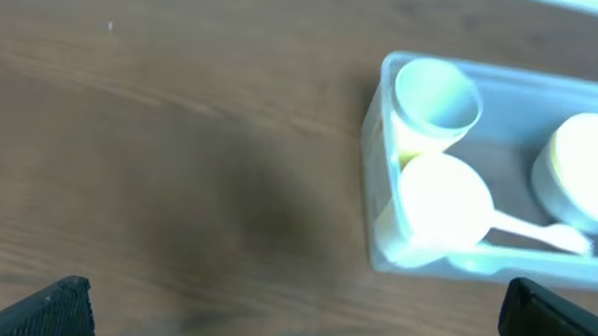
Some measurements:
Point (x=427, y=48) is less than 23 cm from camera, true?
No

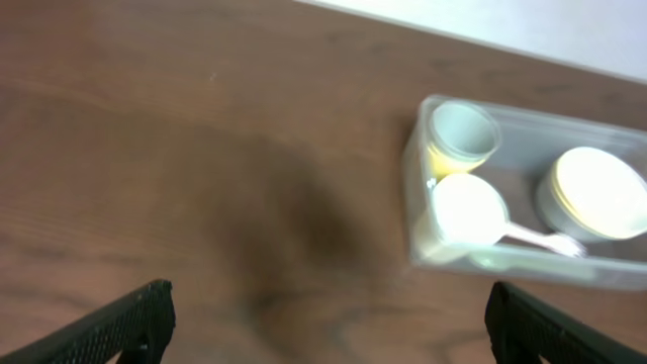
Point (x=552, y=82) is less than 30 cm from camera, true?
No

